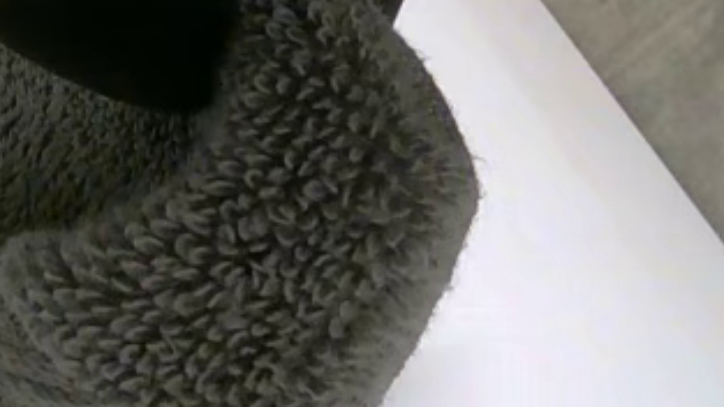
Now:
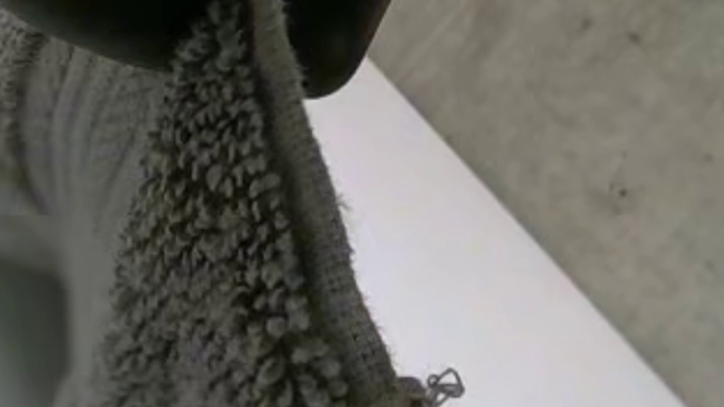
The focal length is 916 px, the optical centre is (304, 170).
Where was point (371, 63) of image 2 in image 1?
[574, 53]
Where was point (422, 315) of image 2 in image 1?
[645, 361]
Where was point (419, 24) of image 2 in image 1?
[645, 14]
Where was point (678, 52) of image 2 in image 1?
out of view
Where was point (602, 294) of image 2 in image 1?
out of view
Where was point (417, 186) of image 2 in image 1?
[633, 202]
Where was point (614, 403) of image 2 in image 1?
out of view
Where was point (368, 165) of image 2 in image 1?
[584, 170]
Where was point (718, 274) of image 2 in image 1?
out of view
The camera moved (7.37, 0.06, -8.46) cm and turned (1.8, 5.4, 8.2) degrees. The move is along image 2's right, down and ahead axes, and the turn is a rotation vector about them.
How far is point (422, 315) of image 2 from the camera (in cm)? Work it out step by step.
Same point in image 1: (645, 361)
Lens distortion: small
With the camera's turn undone = (645, 361) rotated by (-1.8, -5.4, -8.2) degrees = (577, 341)
Shift in x = 577 - 422 = 155 px
Pixels from centre = 577 - 304 = 273 px
Depth = (focal length × move right - pixels from centre × move ahead) / shift = (916 × 7.37 - 273 × (-8.46)) / 155 = (6750.92 - (-2309.58)) / 155 = 9060.5 / 155 = 58.5 cm
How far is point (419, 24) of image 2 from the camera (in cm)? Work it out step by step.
Same point in image 1: (645, 14)
Lens distortion: small
With the camera's turn undone = (645, 14) rotated by (-1.8, -5.4, -8.2) degrees = (526, 8)
Shift in x = 526 - 419 = 107 px
Pixels from centre = 526 - 304 = 222 px
Depth = (focal length × move right - pixels from centre × move ahead) / shift = (916 × 7.37 - 222 × (-8.46)) / 107 = (6750.92 - (-1878.12)) / 107 = 8629.04 / 107 = 80.6 cm
